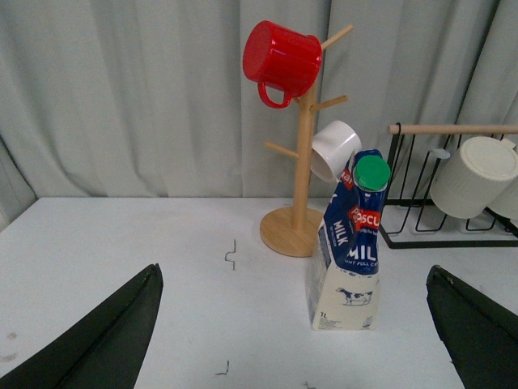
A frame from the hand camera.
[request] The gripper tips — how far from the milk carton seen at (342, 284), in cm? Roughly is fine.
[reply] About 24cm
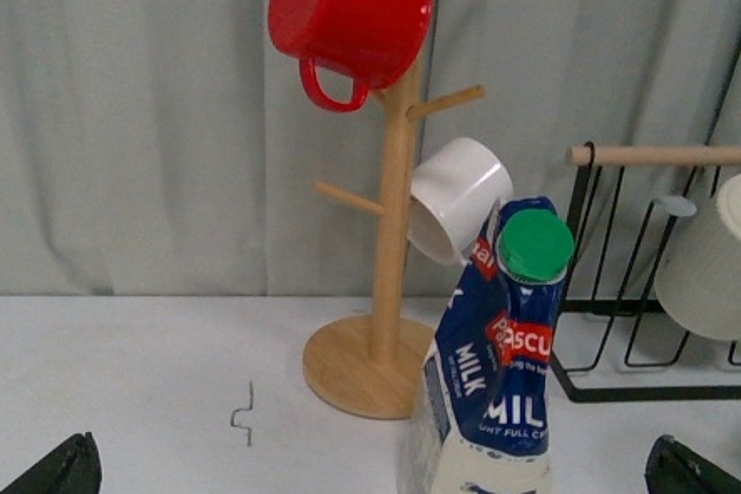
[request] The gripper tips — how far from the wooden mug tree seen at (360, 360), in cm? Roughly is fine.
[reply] About 43cm
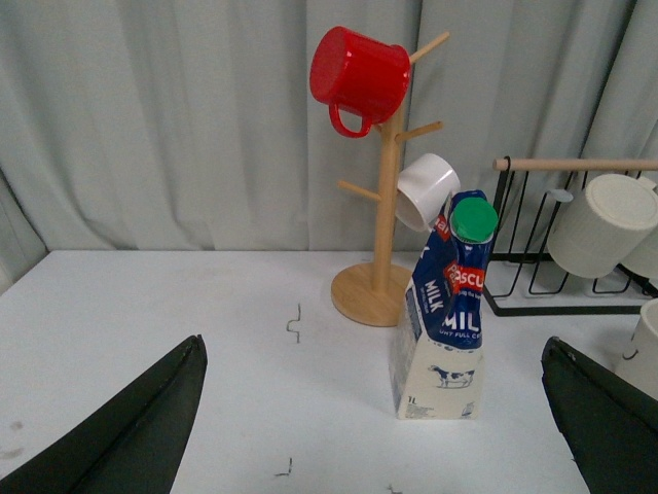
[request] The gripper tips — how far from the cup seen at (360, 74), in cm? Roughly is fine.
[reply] About 30cm
